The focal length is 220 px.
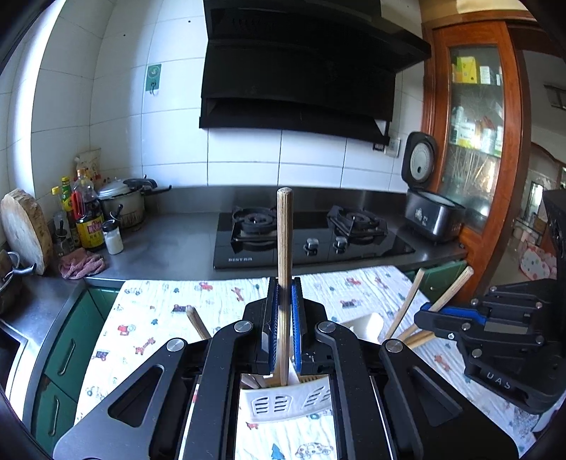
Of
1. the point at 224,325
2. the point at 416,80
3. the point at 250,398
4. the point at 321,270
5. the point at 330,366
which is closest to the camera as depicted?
the point at 330,366

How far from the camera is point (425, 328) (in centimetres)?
13.4

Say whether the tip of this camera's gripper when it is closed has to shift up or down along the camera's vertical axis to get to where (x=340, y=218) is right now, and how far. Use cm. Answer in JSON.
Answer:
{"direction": "up", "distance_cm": 8.0}

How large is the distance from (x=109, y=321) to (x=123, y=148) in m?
0.821

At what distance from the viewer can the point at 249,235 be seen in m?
0.758

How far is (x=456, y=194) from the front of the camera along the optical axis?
0.950m

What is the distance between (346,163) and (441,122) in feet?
2.176

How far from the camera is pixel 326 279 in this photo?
557 mm

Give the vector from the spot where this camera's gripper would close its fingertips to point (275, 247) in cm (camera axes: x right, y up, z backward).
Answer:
(-3.4, -2.7, -59.3)

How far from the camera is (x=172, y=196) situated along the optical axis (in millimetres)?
902

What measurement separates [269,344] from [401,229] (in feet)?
3.478

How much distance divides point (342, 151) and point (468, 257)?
85.5 centimetres

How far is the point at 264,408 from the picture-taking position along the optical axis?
192 millimetres

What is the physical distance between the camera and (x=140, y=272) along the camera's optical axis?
0.520 m

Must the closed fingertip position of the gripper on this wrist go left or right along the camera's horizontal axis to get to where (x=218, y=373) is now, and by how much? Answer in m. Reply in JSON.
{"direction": "left", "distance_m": 0.020}

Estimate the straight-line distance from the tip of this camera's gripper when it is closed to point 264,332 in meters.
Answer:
0.054

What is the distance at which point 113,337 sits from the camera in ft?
0.969

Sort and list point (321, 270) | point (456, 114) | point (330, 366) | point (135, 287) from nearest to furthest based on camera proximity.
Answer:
point (330, 366)
point (135, 287)
point (321, 270)
point (456, 114)

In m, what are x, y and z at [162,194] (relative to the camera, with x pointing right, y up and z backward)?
(-0.566, 0.160, -0.886)

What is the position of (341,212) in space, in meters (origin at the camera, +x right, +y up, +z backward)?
(0.242, 0.071, -0.929)

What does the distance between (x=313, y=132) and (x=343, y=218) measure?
39.9 centimetres

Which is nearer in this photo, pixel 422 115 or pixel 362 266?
pixel 362 266

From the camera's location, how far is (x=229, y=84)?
2.305 feet

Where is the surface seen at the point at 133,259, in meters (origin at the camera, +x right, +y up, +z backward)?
(-0.481, -0.098, -0.567)

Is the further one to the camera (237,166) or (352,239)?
(237,166)

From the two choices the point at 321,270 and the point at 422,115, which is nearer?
the point at 321,270

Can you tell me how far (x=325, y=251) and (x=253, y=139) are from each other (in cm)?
57.8
